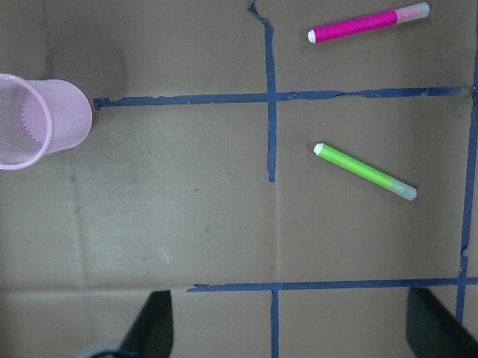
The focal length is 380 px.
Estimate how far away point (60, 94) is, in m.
0.39
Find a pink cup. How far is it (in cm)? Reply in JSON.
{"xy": [53, 121], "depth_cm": 36.0}
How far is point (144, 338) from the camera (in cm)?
11.2
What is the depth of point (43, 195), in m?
0.47
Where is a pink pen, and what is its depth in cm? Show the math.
Pixel: (392, 17)
Edges: (308, 37), (429, 8)
Span in the image = √((429 − 308)² + (37 − 8)²) = 124 px
Physical span ≈ 13.6 cm
Distance = focal length × physical span ÷ span in the image = 380 × 13.6 ÷ 124 = 41.7 cm
